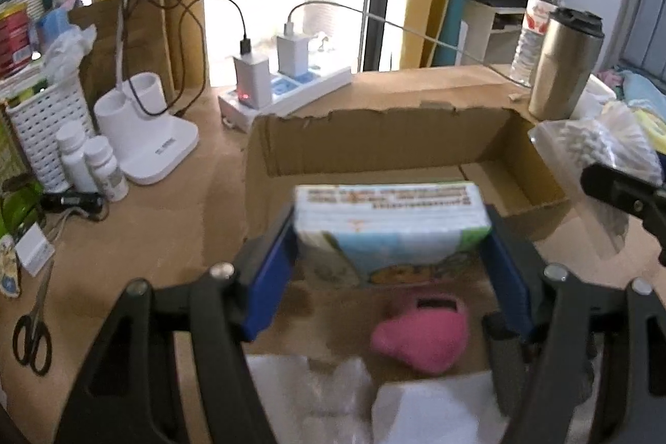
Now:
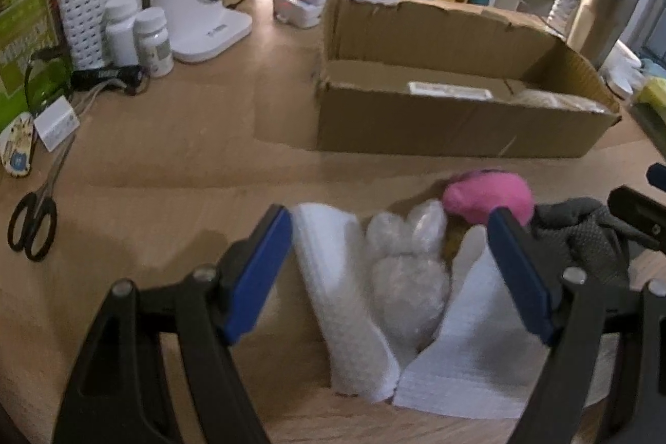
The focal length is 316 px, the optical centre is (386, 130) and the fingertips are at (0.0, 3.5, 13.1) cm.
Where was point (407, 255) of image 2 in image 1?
[329, 416]
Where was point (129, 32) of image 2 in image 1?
[82, 162]
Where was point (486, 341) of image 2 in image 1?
out of view
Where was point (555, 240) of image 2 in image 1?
[508, 348]
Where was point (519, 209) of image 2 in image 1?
[445, 352]
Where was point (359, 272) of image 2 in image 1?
[296, 418]
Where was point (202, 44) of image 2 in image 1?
[152, 164]
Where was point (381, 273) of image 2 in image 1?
[309, 428]
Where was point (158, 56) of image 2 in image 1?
[111, 184]
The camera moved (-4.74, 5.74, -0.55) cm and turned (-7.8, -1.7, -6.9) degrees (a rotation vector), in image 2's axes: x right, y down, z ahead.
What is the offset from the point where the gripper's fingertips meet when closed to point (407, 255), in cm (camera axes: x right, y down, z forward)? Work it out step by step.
In image 1: (329, 416)
Lens distortion: too large to triangulate
Depth ≈ 13.5 cm
Right of the camera ≈ 1.0 cm
Down from the camera ≈ 5.7 cm
From the fingertips = (right, down, depth) − fingertips = (1.0, 5.7, 13.5) − (0.0, 3.5, 13.1) = (1.0, 2.2, 0.4) cm
If I closed now, would that point be between the fingertips? no
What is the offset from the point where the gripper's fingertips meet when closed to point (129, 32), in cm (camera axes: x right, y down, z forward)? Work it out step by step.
In image 1: (82, 162)
Lens distortion: too large to triangulate
Depth ≈ 20.1 cm
Right of the camera ≈ -22.9 cm
Down from the camera ≈ -8.8 cm
From the fingertips = (right, down, depth) − fingertips = (-22.9, -8.8, 20.1) − (0.0, 3.5, 13.1) = (-22.9, -12.3, 7.0) cm
If I closed now, would that point be between the fingertips? no
